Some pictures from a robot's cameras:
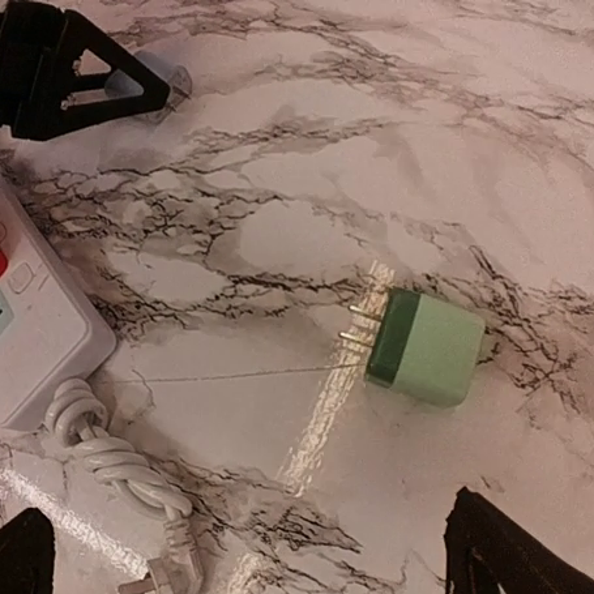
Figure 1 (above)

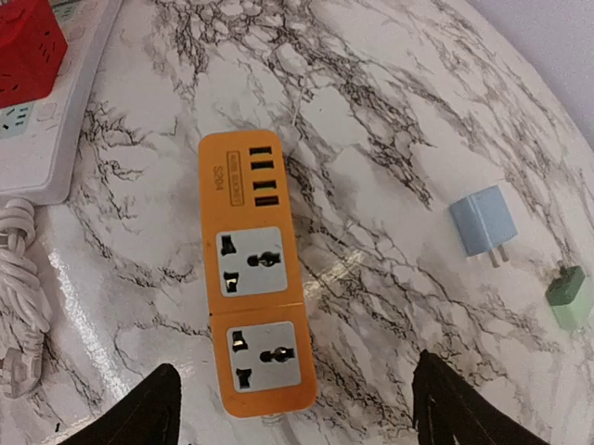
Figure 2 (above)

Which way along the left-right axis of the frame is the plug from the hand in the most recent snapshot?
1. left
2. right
2

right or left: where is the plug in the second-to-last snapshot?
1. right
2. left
2

